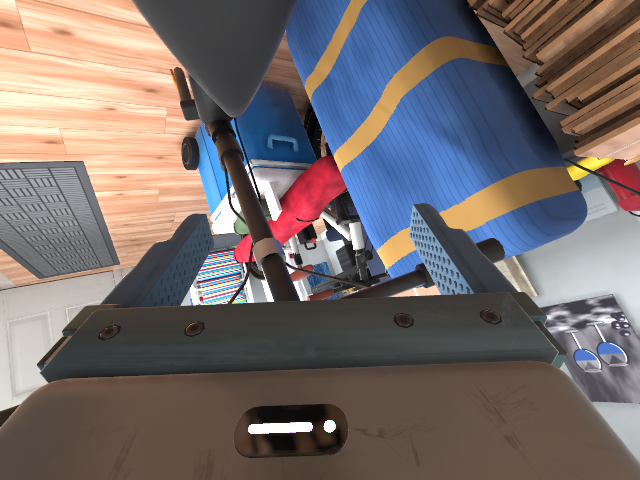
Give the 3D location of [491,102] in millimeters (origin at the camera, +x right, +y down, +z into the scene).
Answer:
(316, -253, 540)

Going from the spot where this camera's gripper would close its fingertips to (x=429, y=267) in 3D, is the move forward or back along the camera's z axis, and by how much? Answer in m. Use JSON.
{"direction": "back", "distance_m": 0.027}

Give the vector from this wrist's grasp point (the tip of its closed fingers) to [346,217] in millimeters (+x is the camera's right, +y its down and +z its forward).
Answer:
(122, -91, 1134)

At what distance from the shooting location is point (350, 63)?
2.392 ft

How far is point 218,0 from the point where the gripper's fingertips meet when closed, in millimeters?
189

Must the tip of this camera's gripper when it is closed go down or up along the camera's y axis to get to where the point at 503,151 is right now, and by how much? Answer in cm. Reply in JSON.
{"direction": "up", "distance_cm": 14.4}

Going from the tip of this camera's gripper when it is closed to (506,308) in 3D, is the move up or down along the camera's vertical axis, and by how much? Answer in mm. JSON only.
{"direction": "down", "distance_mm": 25}

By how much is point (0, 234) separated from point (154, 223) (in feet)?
2.419

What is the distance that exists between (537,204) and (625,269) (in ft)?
5.792

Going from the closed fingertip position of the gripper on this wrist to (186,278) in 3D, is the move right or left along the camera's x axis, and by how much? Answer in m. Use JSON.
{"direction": "left", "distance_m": 0.055}

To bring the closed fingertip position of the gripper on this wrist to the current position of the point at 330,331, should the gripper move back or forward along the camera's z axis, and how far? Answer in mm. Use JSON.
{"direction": "back", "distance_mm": 95}

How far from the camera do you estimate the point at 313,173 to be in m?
1.002

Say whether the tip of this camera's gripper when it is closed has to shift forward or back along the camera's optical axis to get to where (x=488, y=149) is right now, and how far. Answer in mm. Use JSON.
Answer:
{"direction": "forward", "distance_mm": 348}

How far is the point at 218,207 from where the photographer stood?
123.4 centimetres

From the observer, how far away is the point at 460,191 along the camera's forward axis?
556 mm

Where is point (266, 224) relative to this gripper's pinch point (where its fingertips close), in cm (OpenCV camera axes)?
(-7.8, -1.6, 29.5)

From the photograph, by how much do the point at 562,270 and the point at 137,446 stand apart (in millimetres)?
2403

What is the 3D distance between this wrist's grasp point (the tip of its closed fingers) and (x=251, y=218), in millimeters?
316

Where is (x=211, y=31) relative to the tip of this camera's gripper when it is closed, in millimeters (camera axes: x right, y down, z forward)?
(-82, -158, 72)

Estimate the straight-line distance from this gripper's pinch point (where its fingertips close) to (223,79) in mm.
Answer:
207
